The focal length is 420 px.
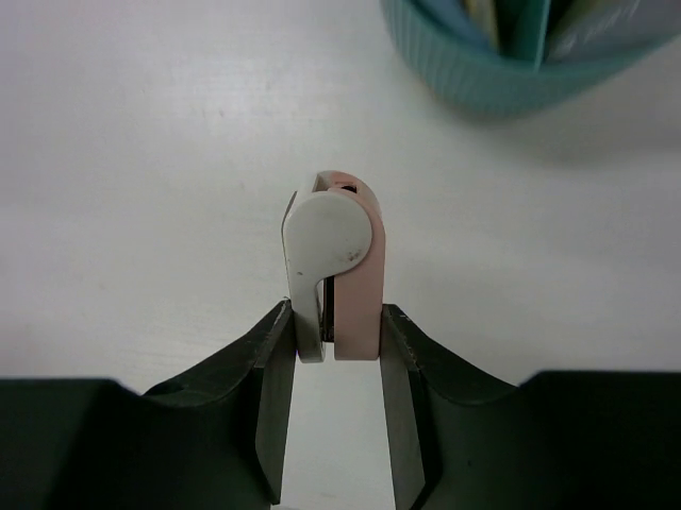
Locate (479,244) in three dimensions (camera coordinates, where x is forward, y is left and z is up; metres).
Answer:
(0.243, -0.083, 0.005)

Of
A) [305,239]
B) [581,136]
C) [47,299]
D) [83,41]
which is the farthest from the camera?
[47,299]

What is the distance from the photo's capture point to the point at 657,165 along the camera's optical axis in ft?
0.734

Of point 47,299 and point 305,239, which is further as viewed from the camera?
point 47,299

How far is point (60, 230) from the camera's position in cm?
28.6

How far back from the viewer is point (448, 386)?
7.4cm

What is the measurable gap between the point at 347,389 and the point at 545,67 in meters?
0.206

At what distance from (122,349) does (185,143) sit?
0.486 feet

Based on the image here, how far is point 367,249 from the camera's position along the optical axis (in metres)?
0.123

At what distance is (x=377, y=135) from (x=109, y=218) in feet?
0.607

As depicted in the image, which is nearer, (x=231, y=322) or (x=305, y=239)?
(x=305, y=239)

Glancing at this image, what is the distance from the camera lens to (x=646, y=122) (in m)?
0.222

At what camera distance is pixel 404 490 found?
0.091 metres

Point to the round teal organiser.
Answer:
(500, 77)

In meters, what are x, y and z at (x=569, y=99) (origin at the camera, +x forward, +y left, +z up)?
(0.225, -0.126, 0.083)

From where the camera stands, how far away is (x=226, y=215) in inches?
10.45

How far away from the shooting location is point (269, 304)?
0.268m

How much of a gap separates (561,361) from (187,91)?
279 mm
